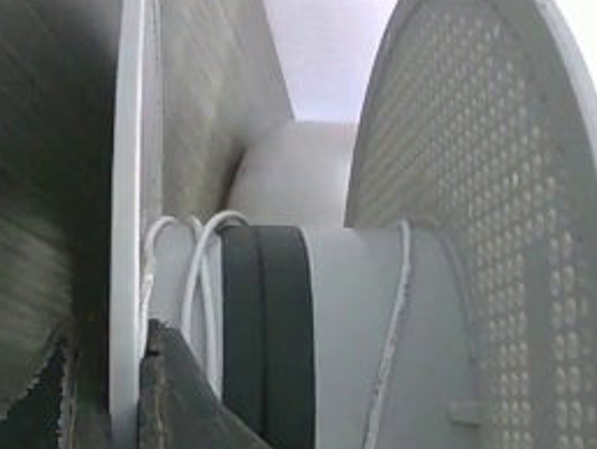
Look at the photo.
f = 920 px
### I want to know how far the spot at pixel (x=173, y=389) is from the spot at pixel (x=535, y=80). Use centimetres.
7.8

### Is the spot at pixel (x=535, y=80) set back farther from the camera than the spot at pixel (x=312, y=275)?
No

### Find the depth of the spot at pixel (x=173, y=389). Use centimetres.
10.9

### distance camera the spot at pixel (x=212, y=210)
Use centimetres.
37.1

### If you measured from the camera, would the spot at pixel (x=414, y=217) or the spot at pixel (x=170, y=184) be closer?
spot at pixel (x=414, y=217)

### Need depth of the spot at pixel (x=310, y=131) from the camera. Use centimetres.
39.9

